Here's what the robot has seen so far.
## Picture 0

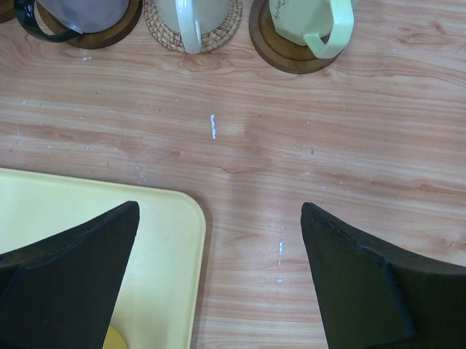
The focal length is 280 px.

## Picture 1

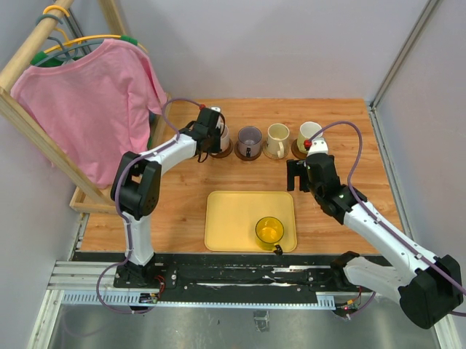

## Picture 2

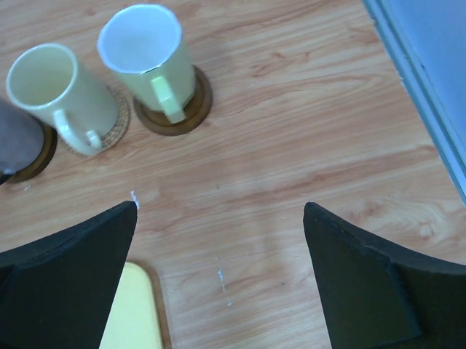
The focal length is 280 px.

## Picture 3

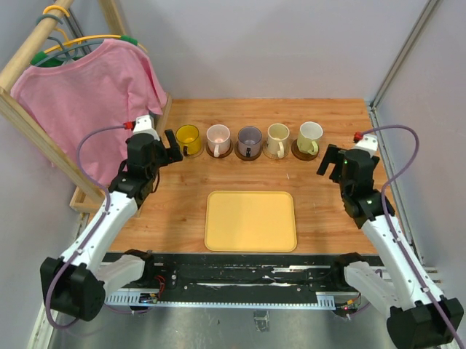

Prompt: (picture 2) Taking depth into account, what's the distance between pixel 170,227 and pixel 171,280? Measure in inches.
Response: Approximately 2.5 inches.

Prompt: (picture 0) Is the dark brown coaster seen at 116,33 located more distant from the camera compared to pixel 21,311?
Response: Yes.

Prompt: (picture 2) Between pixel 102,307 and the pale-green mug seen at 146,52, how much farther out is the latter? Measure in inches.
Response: by 7.8 inches

